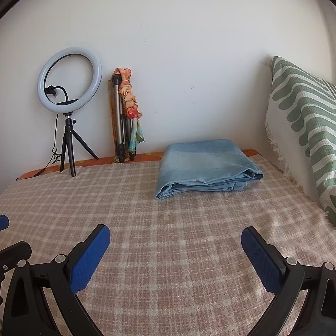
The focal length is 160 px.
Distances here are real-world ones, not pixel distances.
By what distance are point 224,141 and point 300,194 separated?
302mm

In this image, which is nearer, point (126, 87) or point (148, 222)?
point (148, 222)

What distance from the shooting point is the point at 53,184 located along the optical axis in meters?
0.443

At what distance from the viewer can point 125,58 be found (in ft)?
1.441

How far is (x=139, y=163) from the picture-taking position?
523mm

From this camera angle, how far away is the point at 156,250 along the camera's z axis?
23.5 cm

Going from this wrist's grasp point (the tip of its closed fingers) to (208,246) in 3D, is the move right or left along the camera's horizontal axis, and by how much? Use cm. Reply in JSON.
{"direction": "right", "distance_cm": 6.0}

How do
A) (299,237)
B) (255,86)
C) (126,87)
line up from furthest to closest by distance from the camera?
(255,86) > (126,87) > (299,237)

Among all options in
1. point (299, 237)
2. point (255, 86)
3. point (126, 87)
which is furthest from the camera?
point (255, 86)

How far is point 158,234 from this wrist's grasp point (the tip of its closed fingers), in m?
0.157

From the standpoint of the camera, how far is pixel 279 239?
21.4cm

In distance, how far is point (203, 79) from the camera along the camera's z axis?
48.8cm

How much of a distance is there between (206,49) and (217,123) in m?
0.285

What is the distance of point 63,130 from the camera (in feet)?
1.773

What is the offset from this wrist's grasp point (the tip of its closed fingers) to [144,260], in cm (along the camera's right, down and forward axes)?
(-4.4, 9.8, 9.1)

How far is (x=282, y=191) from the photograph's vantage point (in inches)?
13.48

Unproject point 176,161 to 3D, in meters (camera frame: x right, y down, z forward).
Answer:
(0.023, -0.019, 0.438)

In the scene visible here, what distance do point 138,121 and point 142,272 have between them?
439 mm

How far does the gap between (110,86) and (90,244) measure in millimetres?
539

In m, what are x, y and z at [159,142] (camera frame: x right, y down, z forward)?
(-0.030, -0.096, 0.594)

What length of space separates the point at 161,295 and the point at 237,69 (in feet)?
2.172

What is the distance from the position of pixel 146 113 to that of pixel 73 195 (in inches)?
14.24

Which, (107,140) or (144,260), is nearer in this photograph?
(144,260)

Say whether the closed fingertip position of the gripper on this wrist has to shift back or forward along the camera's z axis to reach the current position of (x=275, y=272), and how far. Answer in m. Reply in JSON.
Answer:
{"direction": "back", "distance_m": 0.076}

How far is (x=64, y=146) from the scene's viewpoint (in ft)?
1.601

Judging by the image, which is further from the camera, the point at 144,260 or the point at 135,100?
the point at 135,100

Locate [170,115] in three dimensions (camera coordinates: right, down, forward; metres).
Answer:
(0.007, -0.186, 0.547)
